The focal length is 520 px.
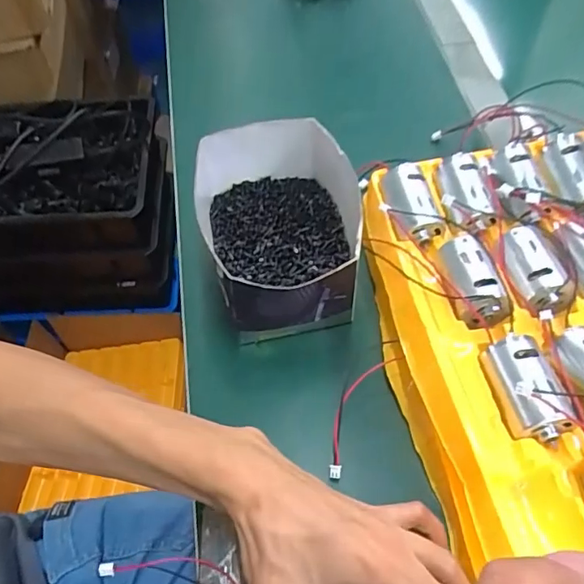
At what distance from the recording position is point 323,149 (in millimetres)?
414

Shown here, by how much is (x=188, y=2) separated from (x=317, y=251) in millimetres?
615

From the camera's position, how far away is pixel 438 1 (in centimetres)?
83.1

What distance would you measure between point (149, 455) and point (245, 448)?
0.053m

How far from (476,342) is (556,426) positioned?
70 millimetres

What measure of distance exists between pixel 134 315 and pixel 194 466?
0.715 m

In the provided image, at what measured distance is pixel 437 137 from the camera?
53.3cm

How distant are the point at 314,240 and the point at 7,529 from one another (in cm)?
37.4

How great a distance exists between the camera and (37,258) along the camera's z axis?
0.826 m

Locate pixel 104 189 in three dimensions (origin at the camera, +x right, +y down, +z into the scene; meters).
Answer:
(-0.284, -0.150, 0.795)

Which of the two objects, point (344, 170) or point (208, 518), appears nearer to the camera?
point (208, 518)

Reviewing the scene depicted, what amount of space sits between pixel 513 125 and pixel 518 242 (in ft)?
0.607

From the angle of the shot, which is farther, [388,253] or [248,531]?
[388,253]

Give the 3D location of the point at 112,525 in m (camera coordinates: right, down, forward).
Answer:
(-0.156, 0.202, 0.419)

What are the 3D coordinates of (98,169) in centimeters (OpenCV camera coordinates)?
(-30.0, -18.5, 81.9)

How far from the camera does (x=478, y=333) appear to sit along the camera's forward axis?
1.112ft

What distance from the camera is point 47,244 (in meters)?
0.803

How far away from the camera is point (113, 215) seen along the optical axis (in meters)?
0.751

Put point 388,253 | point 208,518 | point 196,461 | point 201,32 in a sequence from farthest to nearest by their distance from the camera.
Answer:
1. point 201,32
2. point 388,253
3. point 208,518
4. point 196,461

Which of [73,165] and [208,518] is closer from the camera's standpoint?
[208,518]

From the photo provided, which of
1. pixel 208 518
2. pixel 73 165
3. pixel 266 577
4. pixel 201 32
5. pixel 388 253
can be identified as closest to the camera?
pixel 266 577

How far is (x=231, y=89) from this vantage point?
3.533ft

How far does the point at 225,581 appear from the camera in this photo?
28.5 centimetres
